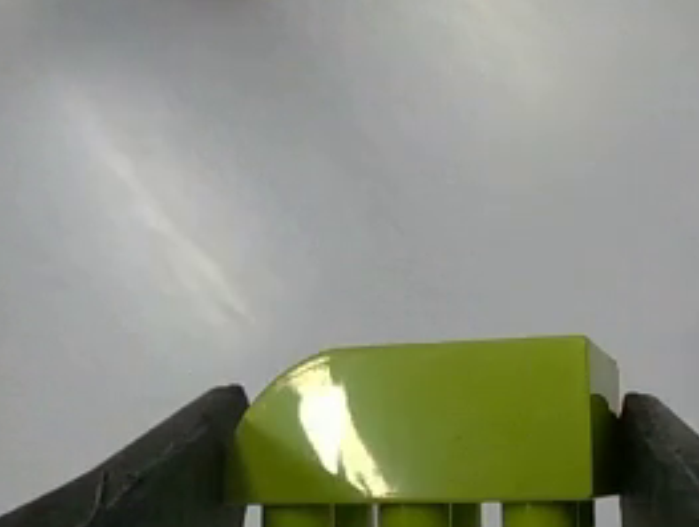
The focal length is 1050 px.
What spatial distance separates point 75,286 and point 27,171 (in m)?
0.04

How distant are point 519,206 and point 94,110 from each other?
15.4cm

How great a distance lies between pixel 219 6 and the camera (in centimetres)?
37.2

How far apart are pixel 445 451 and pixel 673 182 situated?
0.773ft

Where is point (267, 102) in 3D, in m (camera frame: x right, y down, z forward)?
(-0.028, -0.055, 0.367)

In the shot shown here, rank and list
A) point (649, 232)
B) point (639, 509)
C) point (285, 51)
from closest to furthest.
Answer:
point (639, 509) → point (649, 232) → point (285, 51)

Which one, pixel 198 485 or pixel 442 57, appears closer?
pixel 198 485

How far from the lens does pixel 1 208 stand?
1.270 ft

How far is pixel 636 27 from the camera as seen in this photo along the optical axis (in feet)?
1.11

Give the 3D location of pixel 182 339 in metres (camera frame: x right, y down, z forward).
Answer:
(-0.057, 0.026, 0.371)

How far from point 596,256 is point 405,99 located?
84mm

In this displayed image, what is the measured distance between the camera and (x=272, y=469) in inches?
5.23

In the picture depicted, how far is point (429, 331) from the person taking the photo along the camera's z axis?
0.35 meters

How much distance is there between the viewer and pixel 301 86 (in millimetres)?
364

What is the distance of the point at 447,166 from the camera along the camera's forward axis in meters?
0.35

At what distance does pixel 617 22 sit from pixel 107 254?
193 millimetres

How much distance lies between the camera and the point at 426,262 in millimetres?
353

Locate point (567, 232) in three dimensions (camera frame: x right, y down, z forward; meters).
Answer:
(0.073, -0.010, 0.343)

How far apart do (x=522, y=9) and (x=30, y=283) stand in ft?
0.65

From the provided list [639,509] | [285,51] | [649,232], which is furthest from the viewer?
[285,51]

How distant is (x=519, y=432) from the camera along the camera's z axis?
4.89 inches

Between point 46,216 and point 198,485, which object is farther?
point 46,216

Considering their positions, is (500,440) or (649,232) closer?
(500,440)
